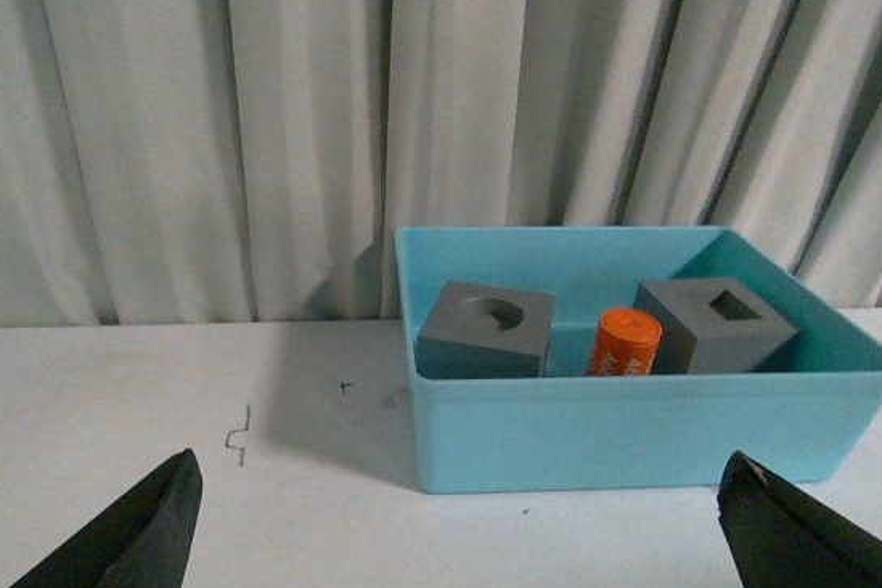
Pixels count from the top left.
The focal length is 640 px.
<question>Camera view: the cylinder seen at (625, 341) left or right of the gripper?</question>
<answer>right</answer>
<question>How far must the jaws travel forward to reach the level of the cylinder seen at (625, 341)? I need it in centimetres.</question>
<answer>around 30.1 centimetres</answer>
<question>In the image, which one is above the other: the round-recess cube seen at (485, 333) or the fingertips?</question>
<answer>the round-recess cube seen at (485, 333)</answer>
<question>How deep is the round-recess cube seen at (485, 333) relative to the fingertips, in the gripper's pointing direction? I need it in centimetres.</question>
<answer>around 32.1 centimetres</answer>
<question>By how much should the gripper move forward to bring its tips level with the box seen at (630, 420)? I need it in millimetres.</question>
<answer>around 241 millimetres</answer>
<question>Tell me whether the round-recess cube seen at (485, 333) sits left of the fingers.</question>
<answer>no</answer>
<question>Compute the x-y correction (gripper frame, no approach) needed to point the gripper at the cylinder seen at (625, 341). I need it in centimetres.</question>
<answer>15.6 centimetres right; 16.3 centimetres down</answer>
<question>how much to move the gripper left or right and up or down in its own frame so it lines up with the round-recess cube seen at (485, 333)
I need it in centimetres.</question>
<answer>6.2 centimetres right; 16.8 centimetres down</answer>
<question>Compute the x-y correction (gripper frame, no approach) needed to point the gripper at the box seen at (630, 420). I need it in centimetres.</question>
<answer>14.4 centimetres right; 18.4 centimetres down</answer>
